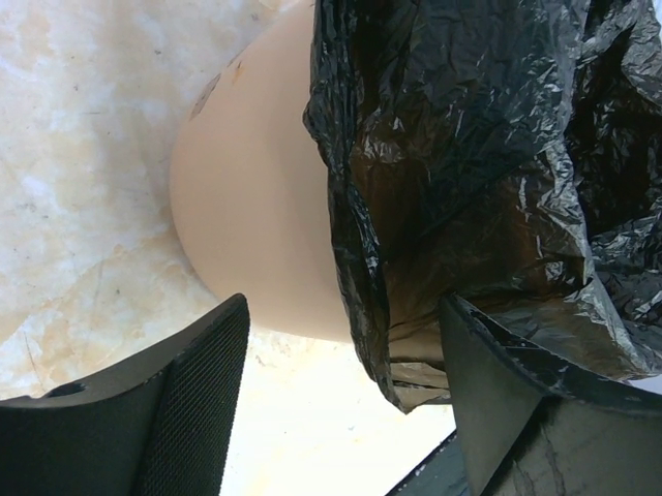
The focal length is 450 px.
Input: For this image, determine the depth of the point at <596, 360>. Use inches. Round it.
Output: Around 6 inches.
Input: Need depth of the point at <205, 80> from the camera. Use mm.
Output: Around 332 millimeters.
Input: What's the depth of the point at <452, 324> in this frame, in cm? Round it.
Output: Around 13 centimeters.
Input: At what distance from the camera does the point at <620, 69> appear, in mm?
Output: Around 260 millimeters.
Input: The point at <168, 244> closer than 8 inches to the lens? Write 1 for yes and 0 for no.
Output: 0
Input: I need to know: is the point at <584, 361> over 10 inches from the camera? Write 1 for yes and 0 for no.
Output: 0
